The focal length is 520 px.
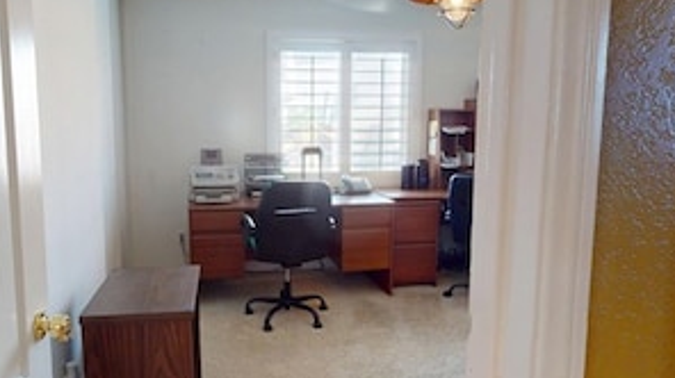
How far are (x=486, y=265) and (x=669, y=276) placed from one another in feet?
0.57

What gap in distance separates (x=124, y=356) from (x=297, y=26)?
2.99 m

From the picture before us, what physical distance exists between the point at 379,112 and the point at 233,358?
235cm

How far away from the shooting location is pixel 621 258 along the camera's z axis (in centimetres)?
52

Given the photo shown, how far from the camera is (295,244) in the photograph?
10.9 feet

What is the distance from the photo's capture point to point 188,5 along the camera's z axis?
12.7 ft

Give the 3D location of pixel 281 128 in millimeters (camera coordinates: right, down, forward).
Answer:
(-481, -485, 4167)

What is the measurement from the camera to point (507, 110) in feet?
1.64

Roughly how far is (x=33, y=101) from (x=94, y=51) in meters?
1.69

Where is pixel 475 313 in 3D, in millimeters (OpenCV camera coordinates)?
(138, 129, 561)

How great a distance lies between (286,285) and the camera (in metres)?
3.52

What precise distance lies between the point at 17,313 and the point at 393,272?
3.25m

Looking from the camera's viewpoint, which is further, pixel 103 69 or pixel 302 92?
pixel 302 92

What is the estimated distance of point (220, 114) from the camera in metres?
4.02

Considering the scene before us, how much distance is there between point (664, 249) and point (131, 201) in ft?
12.7

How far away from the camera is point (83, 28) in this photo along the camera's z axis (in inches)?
91.1

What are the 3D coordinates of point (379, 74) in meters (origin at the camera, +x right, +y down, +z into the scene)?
(0.31, -0.95, 4.34)

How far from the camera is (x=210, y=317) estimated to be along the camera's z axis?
346cm

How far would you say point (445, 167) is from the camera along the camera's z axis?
173 inches

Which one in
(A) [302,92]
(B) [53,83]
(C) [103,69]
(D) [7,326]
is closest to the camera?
(D) [7,326]

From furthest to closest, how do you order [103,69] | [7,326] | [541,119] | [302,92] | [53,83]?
[302,92] → [103,69] → [53,83] → [7,326] → [541,119]

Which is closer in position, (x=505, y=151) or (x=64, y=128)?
(x=505, y=151)

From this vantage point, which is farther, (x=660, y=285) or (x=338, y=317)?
(x=338, y=317)
